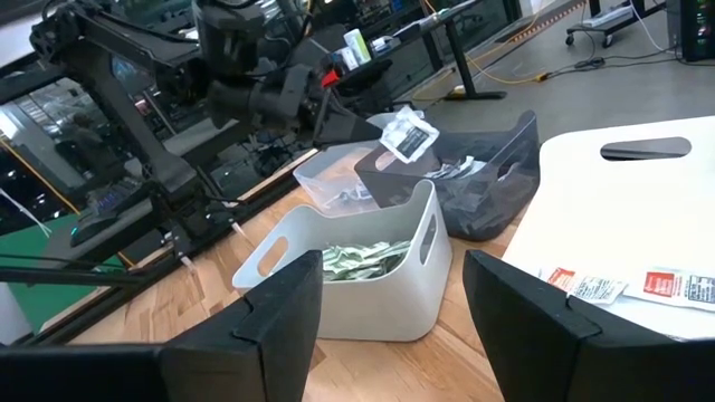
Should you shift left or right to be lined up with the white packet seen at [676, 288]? Right.
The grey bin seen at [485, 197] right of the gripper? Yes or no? Yes.
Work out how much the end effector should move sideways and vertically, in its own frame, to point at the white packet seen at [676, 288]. 19.7 centimeters to the right and 8.2 centimeters down.
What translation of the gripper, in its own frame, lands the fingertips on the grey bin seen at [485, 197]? 10.9 centimeters to the right, 6.6 centimeters down and 24.2 centimeters forward.
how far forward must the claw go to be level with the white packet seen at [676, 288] About 10.7 centimeters.
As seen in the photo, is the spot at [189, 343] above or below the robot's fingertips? Below.
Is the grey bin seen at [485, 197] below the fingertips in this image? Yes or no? No.
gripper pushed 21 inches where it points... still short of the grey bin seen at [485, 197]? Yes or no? No.
